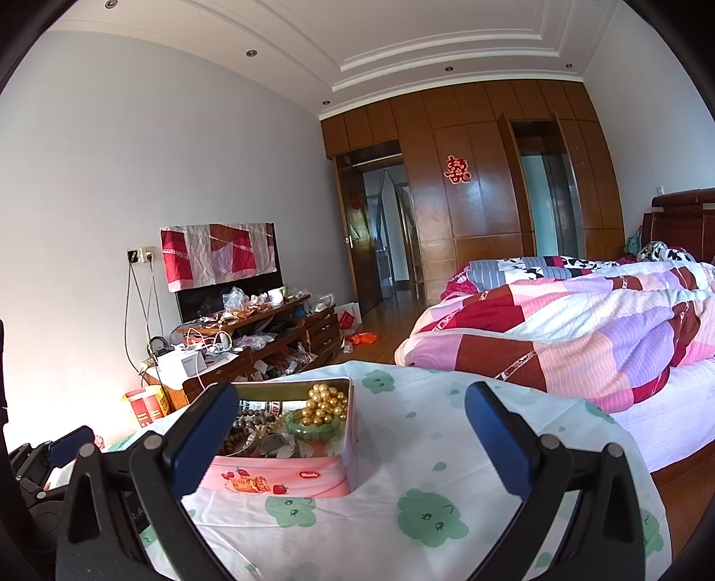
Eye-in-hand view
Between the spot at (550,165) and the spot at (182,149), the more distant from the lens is the spot at (550,165).
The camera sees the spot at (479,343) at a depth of 0.5 meters.
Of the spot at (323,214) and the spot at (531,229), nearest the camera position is the spot at (531,229).
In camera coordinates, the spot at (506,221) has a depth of 2.5 meters.
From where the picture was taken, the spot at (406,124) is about 2.7 meters away.
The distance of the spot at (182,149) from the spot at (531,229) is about 3.0 meters.
